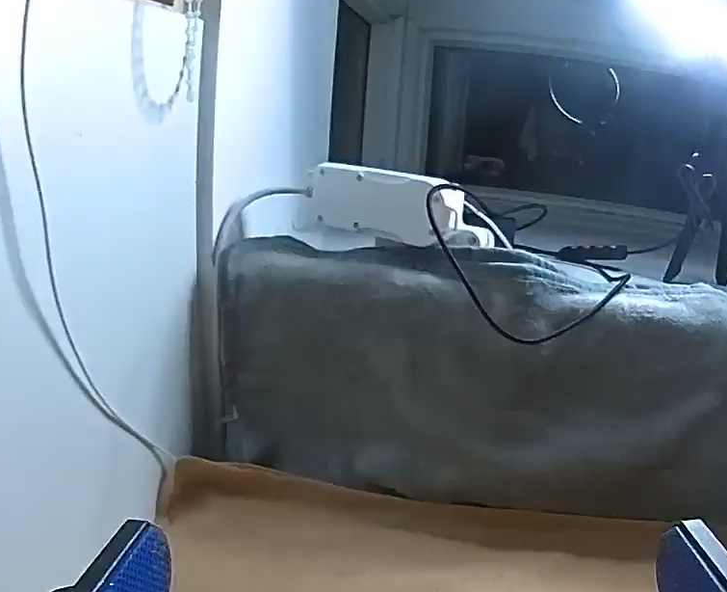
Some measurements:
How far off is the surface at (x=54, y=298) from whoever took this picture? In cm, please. 30.7 cm.
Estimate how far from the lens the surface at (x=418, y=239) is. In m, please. 0.442 m.
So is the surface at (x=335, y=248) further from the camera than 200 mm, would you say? Yes.
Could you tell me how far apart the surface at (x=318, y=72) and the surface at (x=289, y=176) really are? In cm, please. 14.4 cm.
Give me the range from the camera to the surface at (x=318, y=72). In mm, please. 662 mm.
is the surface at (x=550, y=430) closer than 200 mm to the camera No.
